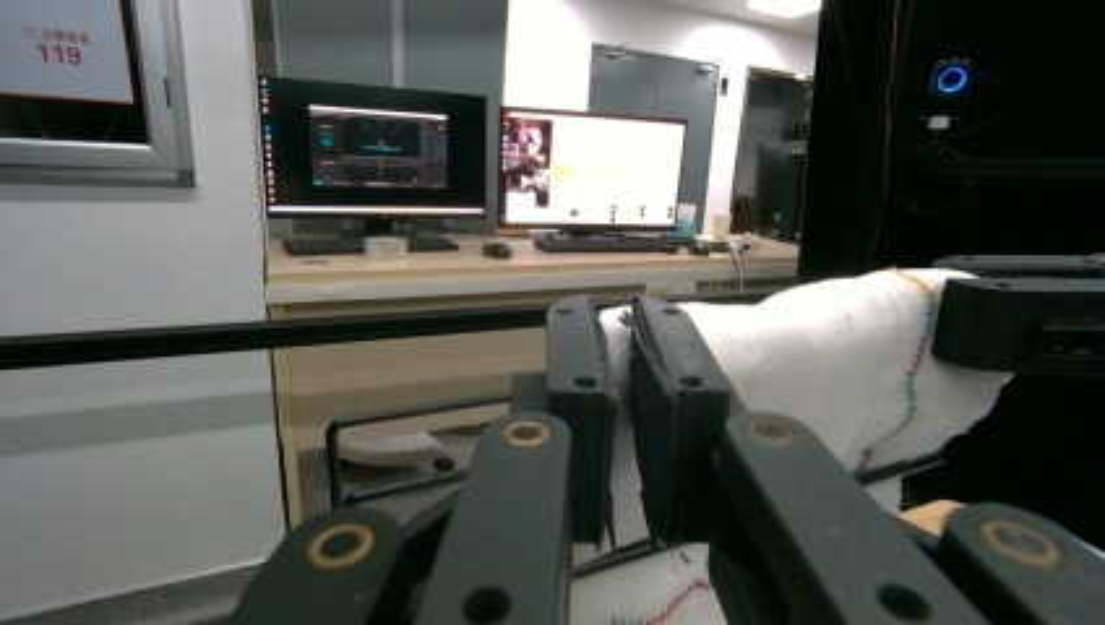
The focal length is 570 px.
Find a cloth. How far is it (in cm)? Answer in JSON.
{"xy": [822, 350], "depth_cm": 14.7}
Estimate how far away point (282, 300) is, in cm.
116.3
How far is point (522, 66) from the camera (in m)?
4.316
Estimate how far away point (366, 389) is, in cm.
133.7
